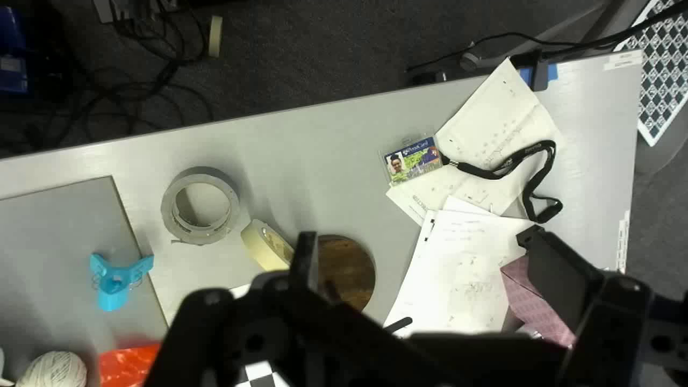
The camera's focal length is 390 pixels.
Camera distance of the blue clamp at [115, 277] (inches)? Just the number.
20.9
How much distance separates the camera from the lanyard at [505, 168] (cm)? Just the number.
68.4
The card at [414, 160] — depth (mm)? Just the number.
637
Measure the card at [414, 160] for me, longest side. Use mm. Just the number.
88
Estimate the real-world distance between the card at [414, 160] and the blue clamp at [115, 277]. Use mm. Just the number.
464
